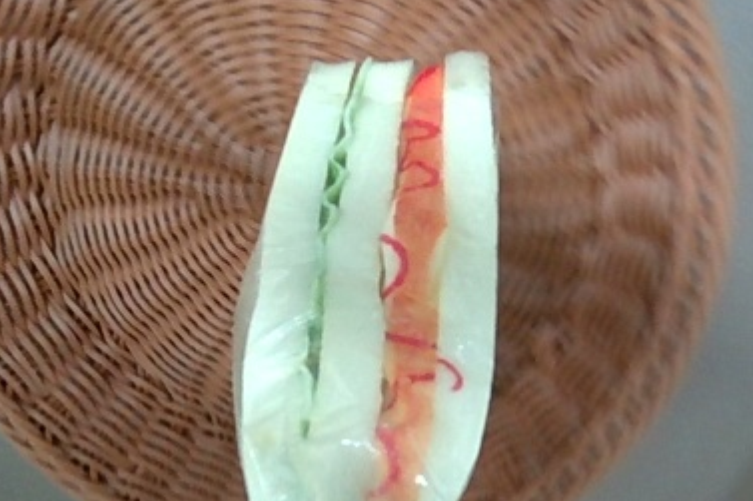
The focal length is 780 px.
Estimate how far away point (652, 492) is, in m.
0.334
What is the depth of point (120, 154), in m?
0.301
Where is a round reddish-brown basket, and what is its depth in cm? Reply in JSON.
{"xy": [62, 194], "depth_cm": 31.1}
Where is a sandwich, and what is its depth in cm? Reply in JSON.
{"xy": [372, 342], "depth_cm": 14.8}
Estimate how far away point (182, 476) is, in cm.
32.0
